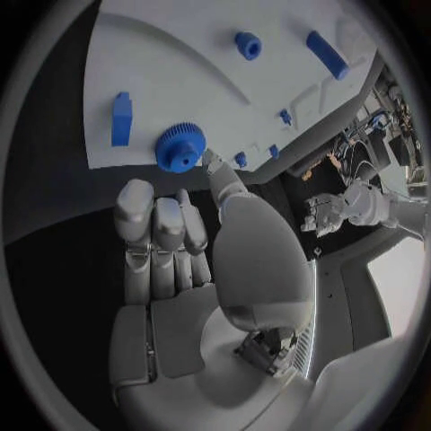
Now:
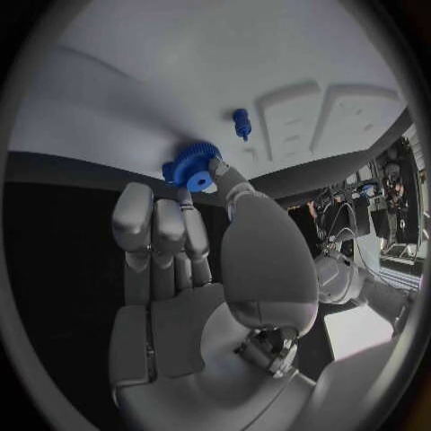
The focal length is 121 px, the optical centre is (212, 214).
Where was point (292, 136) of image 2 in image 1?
[307, 111]
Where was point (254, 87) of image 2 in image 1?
[290, 98]
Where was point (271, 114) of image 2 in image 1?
[298, 106]
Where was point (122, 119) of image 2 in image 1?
[228, 127]
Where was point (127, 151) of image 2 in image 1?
[220, 149]
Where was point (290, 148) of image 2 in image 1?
[307, 118]
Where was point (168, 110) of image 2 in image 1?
[252, 119]
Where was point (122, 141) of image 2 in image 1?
[221, 142]
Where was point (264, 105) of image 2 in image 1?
[294, 104]
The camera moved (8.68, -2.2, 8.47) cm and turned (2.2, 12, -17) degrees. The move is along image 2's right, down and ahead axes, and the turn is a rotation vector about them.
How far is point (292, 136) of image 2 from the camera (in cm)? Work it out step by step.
Match in image 1: (307, 111)
Lens distortion: too large to triangulate
Depth by eye ~ 10.9 cm
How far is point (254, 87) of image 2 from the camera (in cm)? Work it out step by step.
Match in image 1: (290, 98)
Lens distortion: too large to triangulate
Depth by eye ~ 6.5 cm
